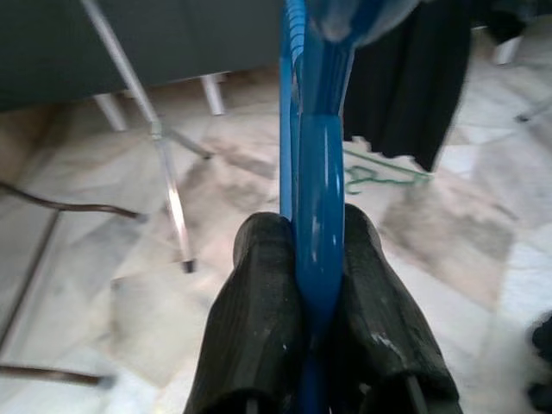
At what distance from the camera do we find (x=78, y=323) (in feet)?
2.85

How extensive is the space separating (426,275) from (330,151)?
869mm

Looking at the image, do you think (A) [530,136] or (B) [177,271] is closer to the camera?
(B) [177,271]

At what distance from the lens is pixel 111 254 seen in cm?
98.9

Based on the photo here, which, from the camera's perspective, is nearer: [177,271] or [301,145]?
[301,145]

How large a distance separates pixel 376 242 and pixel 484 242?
949mm

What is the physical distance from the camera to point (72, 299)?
0.91 metres

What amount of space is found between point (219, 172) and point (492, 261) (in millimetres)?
808

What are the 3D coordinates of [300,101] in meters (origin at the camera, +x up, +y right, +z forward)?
(0.021, 0.004, 0.070)

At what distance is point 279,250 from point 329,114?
28 millimetres

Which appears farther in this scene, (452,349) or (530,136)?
(530,136)

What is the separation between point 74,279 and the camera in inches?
37.37

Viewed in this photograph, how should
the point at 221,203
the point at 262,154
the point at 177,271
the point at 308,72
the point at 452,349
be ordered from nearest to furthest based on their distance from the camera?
the point at 308,72 < the point at 452,349 < the point at 177,271 < the point at 221,203 < the point at 262,154

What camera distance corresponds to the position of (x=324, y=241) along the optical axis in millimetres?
62

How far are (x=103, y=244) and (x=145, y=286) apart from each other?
0.21 metres

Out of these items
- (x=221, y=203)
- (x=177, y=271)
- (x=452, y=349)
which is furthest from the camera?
(x=221, y=203)

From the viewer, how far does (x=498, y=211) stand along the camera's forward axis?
93.1cm

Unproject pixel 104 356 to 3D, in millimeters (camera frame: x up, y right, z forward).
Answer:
(-343, -406, 814)

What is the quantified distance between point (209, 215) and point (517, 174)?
0.89m

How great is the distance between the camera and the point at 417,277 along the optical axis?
846 mm

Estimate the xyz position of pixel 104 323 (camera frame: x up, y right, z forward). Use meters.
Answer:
(-0.281, -0.430, 0.863)

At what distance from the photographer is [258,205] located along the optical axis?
3.401ft

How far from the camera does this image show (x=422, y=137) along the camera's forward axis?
0.81m
